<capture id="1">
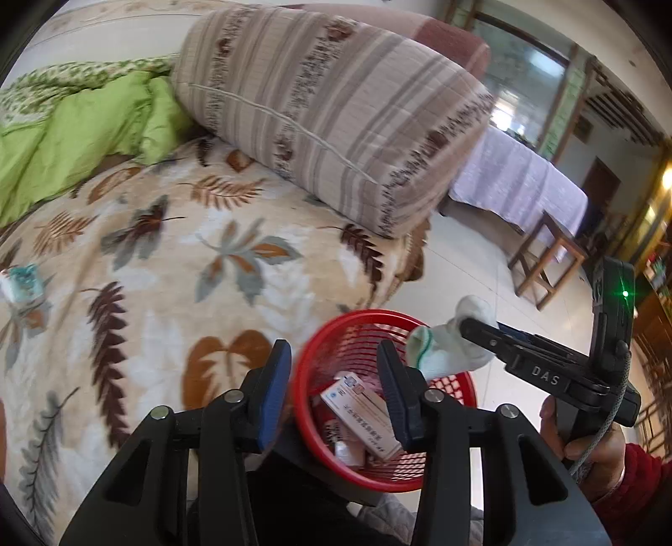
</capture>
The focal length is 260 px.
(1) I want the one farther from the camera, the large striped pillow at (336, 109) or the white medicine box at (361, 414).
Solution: large striped pillow
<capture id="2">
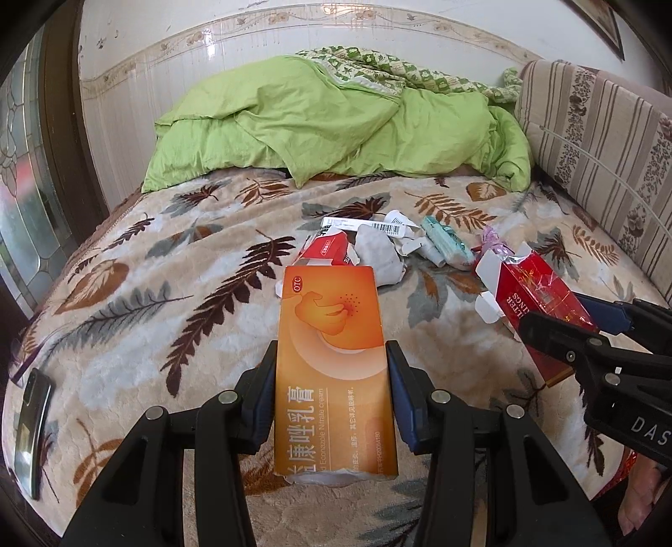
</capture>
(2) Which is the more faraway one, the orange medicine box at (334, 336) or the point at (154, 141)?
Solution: point at (154, 141)
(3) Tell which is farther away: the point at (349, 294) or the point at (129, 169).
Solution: point at (129, 169)
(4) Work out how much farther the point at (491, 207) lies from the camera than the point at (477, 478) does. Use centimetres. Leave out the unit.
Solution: 31.3
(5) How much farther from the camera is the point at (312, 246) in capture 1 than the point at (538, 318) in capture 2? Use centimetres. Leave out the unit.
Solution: 27.5
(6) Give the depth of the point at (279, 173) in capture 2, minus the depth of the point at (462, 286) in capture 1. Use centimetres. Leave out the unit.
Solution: -63.6
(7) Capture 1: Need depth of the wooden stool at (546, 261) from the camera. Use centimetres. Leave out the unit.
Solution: 112.4
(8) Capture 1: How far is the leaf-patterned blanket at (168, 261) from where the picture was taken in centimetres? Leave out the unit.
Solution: 28.5
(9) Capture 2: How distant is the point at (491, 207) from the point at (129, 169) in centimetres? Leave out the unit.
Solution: 125.1
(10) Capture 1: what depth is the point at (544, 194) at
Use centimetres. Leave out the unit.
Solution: 123.4
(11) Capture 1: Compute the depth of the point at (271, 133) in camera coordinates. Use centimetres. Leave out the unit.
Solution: 44.5
